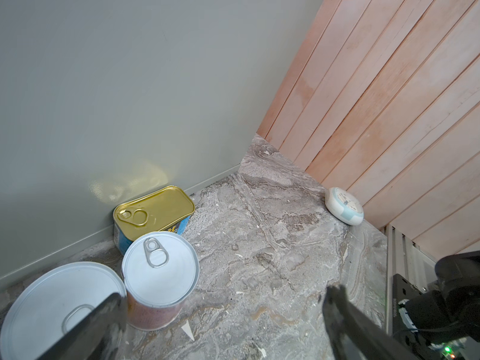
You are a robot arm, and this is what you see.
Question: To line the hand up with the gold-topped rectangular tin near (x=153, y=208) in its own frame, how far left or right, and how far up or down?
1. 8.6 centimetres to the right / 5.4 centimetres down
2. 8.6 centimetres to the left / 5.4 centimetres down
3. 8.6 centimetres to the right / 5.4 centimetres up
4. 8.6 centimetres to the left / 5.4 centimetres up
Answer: 2

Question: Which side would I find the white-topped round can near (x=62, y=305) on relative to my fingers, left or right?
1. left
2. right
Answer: 1

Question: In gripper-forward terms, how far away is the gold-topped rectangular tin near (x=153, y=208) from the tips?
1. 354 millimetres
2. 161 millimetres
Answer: 2

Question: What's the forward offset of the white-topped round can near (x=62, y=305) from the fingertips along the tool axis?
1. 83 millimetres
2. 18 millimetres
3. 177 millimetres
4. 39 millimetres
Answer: 4

